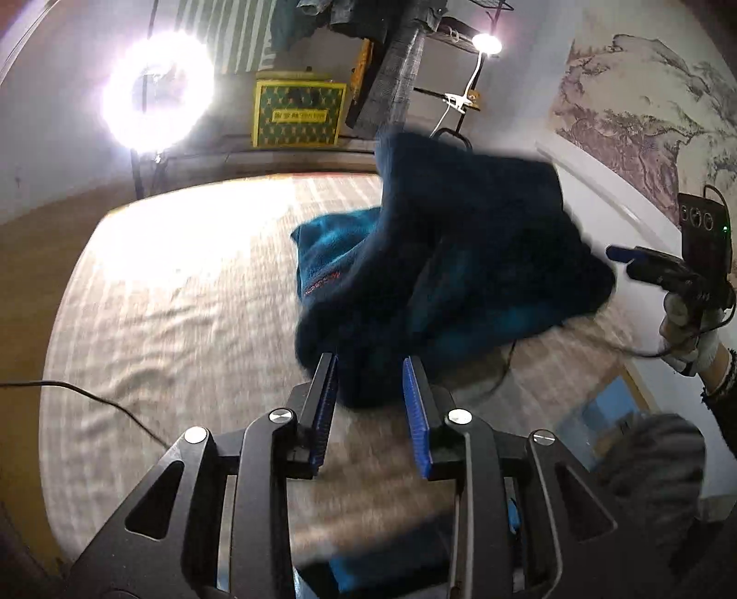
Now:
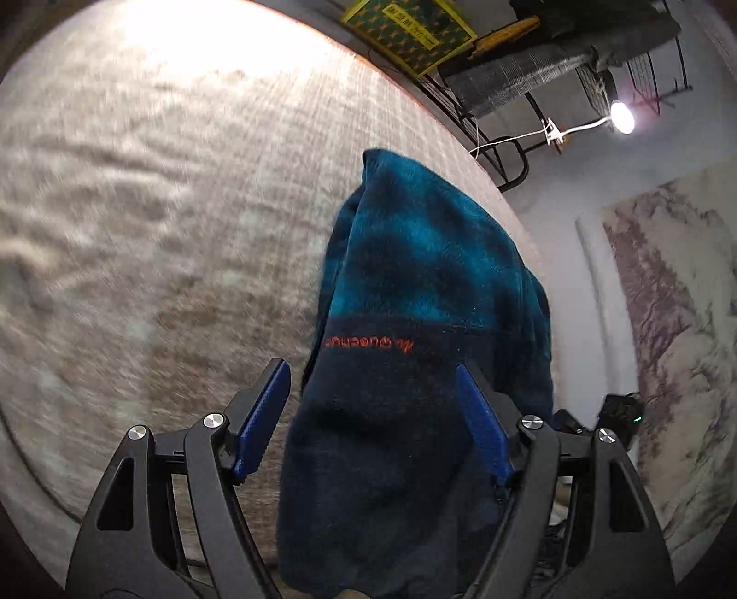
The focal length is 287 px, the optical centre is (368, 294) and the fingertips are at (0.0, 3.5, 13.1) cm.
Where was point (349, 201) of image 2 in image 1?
[297, 270]
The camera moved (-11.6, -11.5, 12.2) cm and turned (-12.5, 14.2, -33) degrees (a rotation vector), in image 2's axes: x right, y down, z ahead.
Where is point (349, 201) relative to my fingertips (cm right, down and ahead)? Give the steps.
In image 1: (297, 270)
Lens distortion: small
Corrected for the turn = (297, 270) rotated by (12.5, -14.2, 33) degrees = (261, 139)
Disparity in x = 261 - 349 = -88 px
Pixels from centre = 261 - 368 = -107 px
Depth = (focal length * move right - pixels from centre * move ahead) / disparity = (287 * (-11.6) - (-107) * 12.2) / (-88) = (-3329.2 - (-1305.4)) / (-88) = -2023.8 / (-88) = 23.0 cm
Right of the camera: about -1.6 cm
Down from the camera: about -7.8 cm
From the fingertips = (right, down, depth) - fingertips = (-1.6, -7.8, 23.0) - (0.0, 3.5, 13.1) = (-1.6, -11.3, 9.9) cm
Would the fingertips close on that exact spot? no
